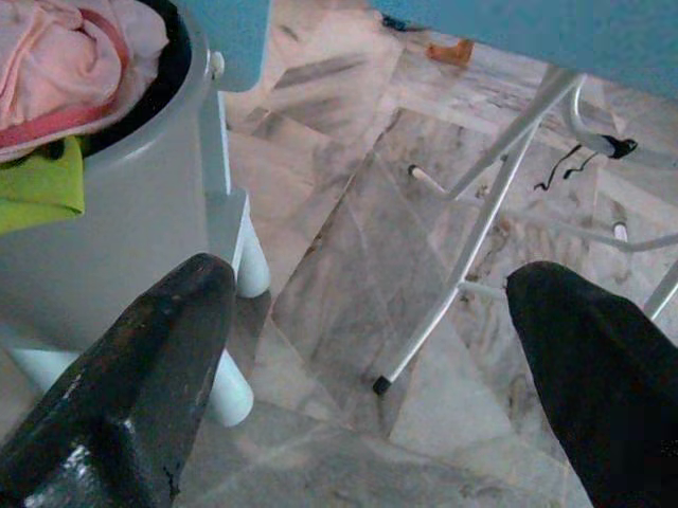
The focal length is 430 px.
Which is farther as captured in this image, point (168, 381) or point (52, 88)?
point (52, 88)

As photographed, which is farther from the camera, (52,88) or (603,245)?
(603,245)

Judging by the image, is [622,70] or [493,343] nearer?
[622,70]

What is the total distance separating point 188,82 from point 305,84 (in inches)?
38.88

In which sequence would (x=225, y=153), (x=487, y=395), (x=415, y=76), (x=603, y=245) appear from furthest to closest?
(x=415, y=76) → (x=603, y=245) → (x=487, y=395) → (x=225, y=153)

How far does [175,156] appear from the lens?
30.7 centimetres

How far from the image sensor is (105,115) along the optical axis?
28.8 cm

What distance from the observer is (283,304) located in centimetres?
84.5

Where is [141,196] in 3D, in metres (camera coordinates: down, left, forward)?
(-0.037, 0.139, 0.297)

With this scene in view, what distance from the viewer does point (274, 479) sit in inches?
26.42

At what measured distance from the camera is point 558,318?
81 millimetres

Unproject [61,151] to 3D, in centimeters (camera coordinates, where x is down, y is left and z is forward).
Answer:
(-5.7, 16.3, 24.8)

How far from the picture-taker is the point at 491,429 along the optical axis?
759 mm

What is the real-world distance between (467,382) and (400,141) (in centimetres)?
63.9

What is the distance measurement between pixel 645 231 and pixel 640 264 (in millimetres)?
116

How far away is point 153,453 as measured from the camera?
6.2 cm

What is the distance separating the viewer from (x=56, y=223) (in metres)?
0.266

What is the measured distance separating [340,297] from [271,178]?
13.54 inches

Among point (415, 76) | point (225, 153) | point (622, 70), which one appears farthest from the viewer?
point (415, 76)

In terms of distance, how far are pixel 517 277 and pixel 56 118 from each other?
0.281 metres

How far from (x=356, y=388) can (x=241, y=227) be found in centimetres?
36.7

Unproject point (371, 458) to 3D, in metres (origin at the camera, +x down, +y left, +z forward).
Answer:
(0.348, -0.050, 0.708)

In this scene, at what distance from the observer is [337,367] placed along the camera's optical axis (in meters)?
0.789
